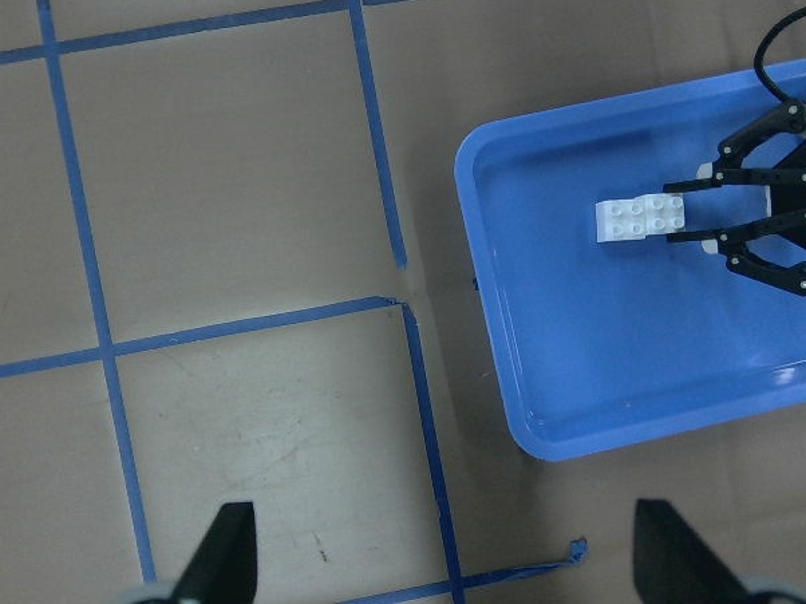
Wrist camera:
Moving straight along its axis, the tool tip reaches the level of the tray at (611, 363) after 0.349 m.
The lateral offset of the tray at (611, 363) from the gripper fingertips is 0.159 m right.
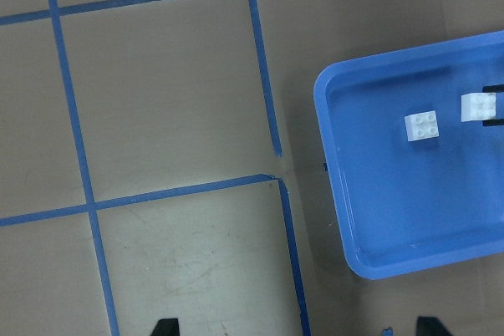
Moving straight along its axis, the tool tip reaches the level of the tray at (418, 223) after 0.342 m.
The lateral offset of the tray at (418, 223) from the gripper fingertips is 0.178 m right.
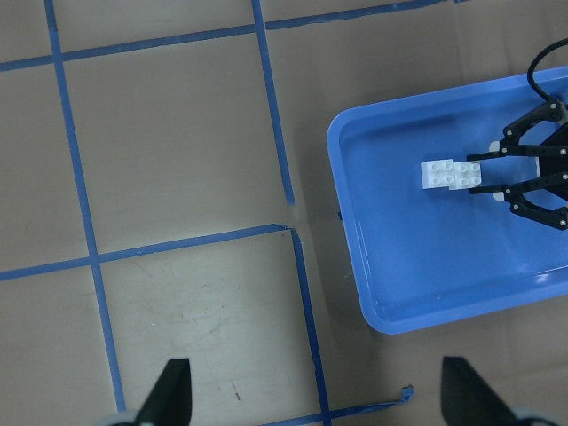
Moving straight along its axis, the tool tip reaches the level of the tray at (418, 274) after 0.344 m.
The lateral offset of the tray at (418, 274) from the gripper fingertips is 0.148 m right.
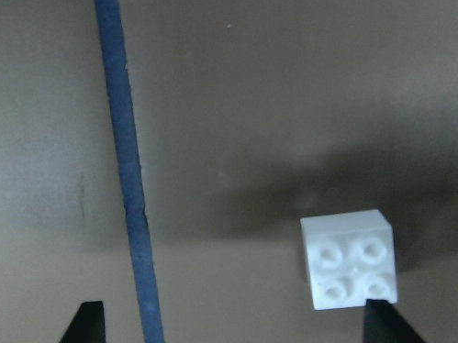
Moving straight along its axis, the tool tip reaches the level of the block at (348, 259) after 0.006 m.
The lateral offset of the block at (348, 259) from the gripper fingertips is 0.043 m right.
